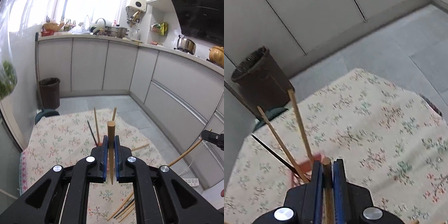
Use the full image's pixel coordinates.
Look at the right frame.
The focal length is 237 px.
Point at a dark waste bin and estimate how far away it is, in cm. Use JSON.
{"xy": [259, 78], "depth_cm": 115.3}
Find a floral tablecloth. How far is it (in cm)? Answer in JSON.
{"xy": [409, 144], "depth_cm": 43.8}
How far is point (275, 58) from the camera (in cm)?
138.2
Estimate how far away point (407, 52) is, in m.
1.08
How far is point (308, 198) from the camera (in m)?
0.09
